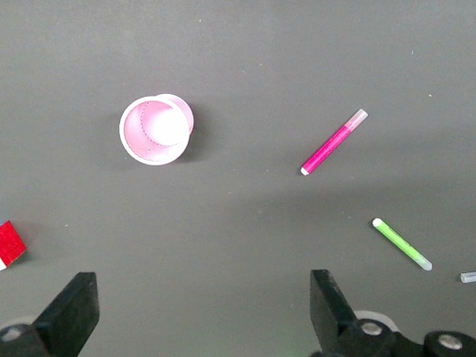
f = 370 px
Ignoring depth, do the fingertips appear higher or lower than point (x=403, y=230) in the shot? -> In the shot, the fingertips appear lower than point (x=403, y=230).
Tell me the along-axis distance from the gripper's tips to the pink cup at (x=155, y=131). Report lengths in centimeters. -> About 40.2 cm along the axis.
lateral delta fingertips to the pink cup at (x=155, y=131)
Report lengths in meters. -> Roughly 0.102 m to the left.
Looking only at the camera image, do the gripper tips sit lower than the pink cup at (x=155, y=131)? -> Yes.
